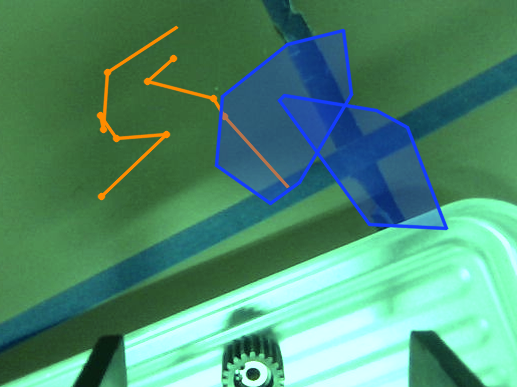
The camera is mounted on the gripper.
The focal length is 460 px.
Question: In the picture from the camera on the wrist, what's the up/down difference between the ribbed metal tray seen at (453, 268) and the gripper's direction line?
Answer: up by 27mm

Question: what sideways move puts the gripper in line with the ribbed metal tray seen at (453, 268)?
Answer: right by 66mm

